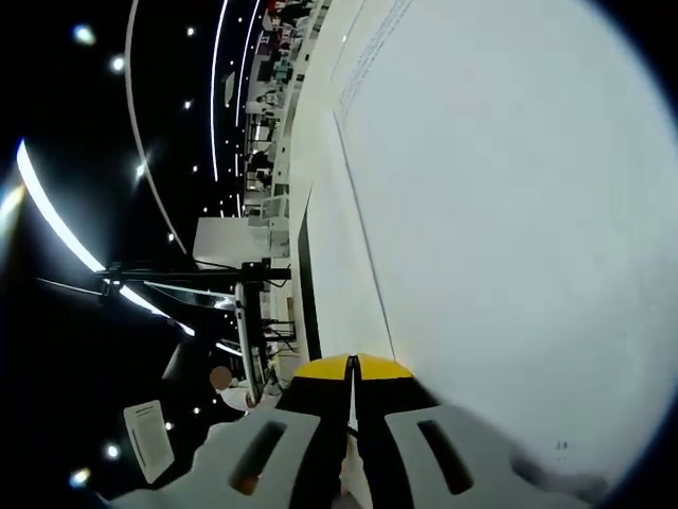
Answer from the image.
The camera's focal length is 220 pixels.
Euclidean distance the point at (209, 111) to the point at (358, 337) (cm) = 558
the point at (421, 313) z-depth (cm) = 7
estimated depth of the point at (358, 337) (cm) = 13
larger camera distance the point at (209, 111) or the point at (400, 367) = point at (209, 111)
